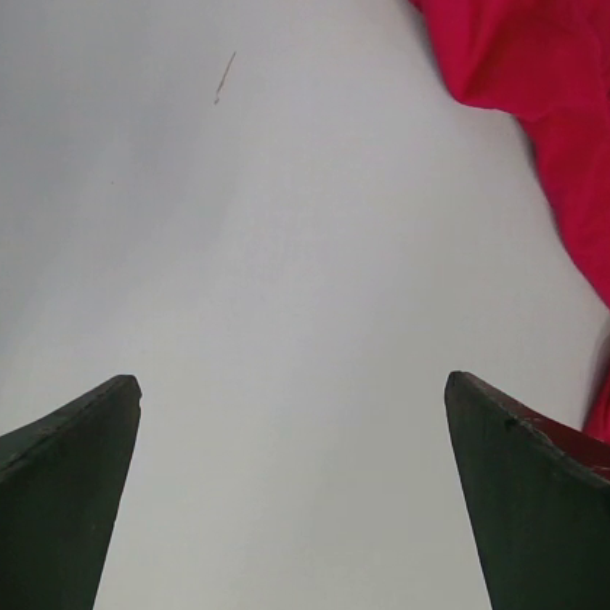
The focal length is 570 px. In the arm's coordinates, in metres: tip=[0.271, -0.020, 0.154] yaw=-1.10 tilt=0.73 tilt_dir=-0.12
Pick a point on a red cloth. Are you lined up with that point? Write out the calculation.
Red cloth: pixel (600, 53)
Where the gripper would land, going straight down: (157, 274)
Gap right in the picture ≈ 0.278 m
Gap up in the picture ≈ 0.113 m
Picture right, in the arm's axes = (cos(yaw), sin(yaw)) = (cos(-1.10), sin(-1.10)) = (0.454, -0.891)
Picture up, in the arm's axes = (-sin(yaw), cos(yaw)) = (0.891, 0.454)
Move = gap right × picture right + gap up × picture up = 0.278 × (0.454, -0.891) + 0.113 × (0.891, 0.454) = (0.227, -0.196) m
New position = tip + move = (0.271, -0.020) + (0.227, -0.196) = (0.498, -0.216) m
Distance to move = √(0.227² + (-0.196)²) = 0.300 m
Lined up (within 0.02 m)? 0.300 ≥ 0.02, so no
